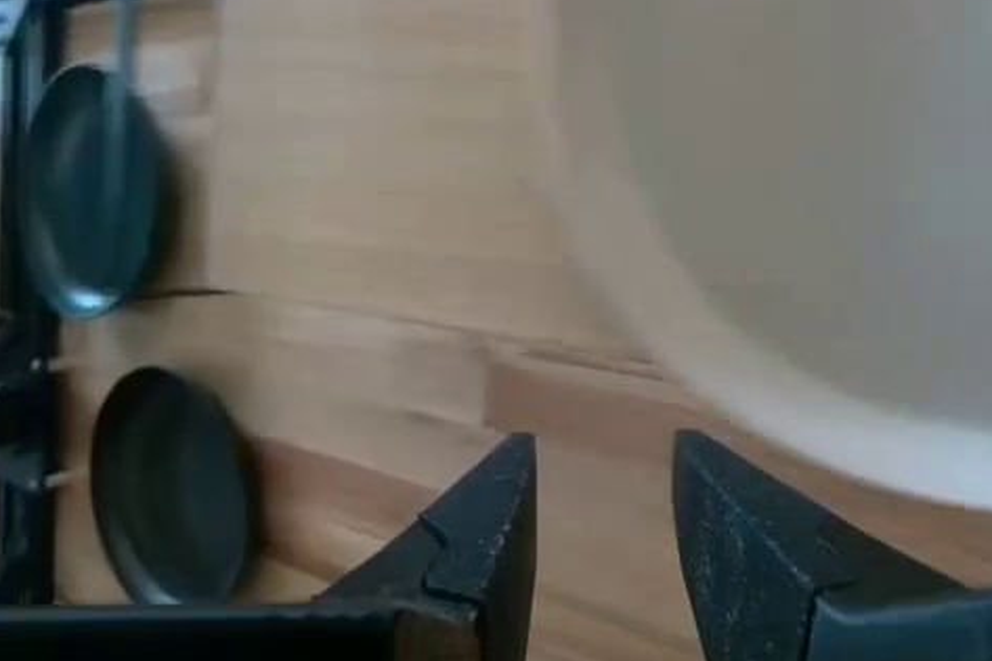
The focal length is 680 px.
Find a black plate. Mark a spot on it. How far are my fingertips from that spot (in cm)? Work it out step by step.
Where the fingertips would meet: pixel (606, 460), depth ≈ 10.9 cm
Black plate: pixel (93, 246), depth ≈ 55.9 cm
Ahead = object depth - fingertip depth = 55.9 - 10.9 = 45.0 cm
Right of the fingertips ≈ -38.3 cm
Down from the fingertips ≈ -10.0 cm
Distance = √(ahead² + right² + down²) = √(45.0² + (-38.3)² + (-10.0)²) = 59.9 cm
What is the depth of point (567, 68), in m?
0.19
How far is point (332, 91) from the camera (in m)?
0.23
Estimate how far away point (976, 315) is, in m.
0.15
